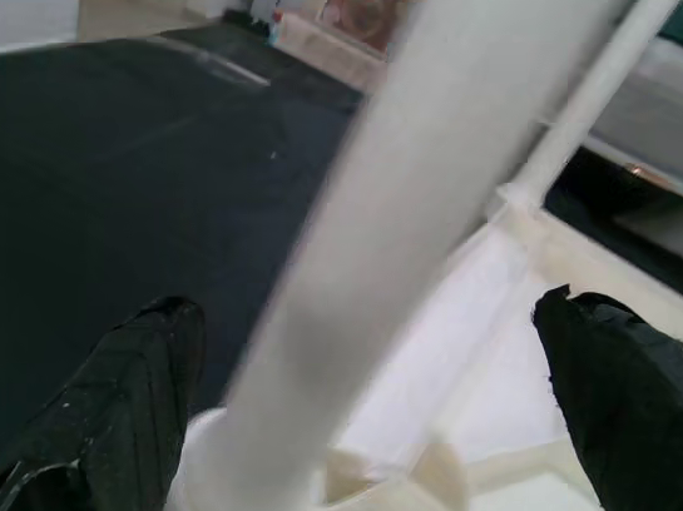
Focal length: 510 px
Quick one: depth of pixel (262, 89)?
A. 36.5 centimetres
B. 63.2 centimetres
B
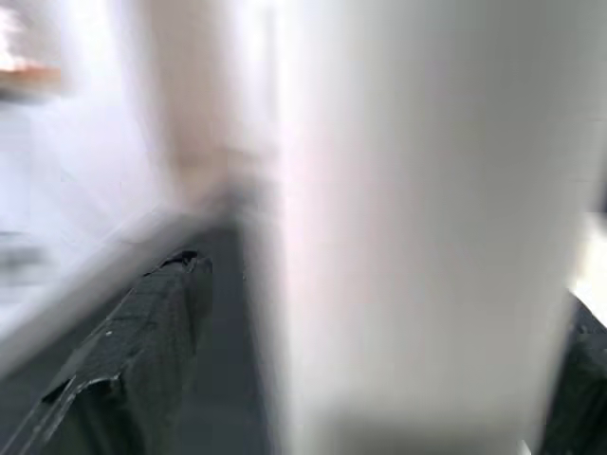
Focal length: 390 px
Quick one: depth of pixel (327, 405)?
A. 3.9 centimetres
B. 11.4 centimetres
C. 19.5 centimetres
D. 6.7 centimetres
D
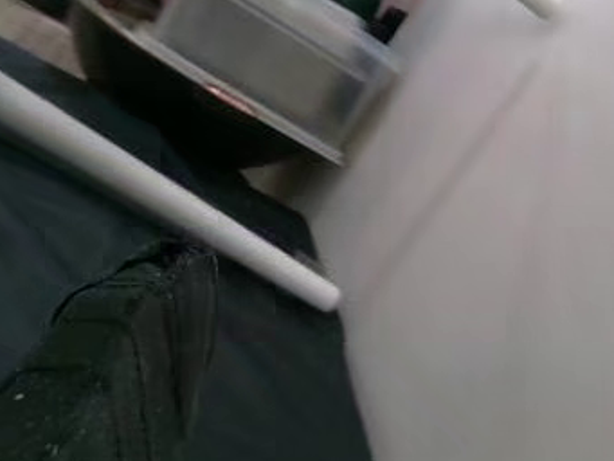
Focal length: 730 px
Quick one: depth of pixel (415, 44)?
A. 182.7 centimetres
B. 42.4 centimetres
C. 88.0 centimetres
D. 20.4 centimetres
C
